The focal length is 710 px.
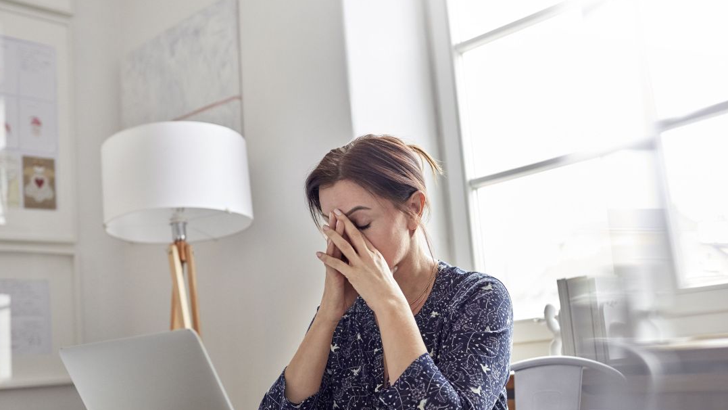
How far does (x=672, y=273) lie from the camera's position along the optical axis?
43 cm

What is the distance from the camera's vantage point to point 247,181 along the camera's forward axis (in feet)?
6.62

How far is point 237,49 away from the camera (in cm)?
225

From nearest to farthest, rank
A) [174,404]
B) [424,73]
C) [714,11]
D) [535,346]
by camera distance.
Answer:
1. [714,11]
2. [174,404]
3. [535,346]
4. [424,73]

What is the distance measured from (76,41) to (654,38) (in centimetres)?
261

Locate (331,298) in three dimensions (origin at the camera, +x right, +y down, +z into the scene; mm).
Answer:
(-62, 177, 1339)

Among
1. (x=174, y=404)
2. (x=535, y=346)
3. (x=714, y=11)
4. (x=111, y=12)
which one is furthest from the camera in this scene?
(x=111, y=12)

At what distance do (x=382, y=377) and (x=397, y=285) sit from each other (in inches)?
7.6

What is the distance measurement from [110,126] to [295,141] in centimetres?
106

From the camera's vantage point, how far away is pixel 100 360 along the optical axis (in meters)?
1.21

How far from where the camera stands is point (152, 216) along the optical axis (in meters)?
2.05

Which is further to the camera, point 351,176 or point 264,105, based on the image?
point 264,105

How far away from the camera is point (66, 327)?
245 cm

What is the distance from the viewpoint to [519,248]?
190cm

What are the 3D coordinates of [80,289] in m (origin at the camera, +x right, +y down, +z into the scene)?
(-1.02, 0.30, 2.52)

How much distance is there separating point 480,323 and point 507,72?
997 millimetres

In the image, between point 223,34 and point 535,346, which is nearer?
point 535,346

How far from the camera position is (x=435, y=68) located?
2.11 meters

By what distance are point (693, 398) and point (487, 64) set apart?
5.58 ft

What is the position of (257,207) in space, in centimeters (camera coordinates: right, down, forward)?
(-32, 1, 215)

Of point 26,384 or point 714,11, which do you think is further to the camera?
point 26,384

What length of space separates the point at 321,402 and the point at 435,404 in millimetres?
387

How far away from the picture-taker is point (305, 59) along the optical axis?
79.8 inches
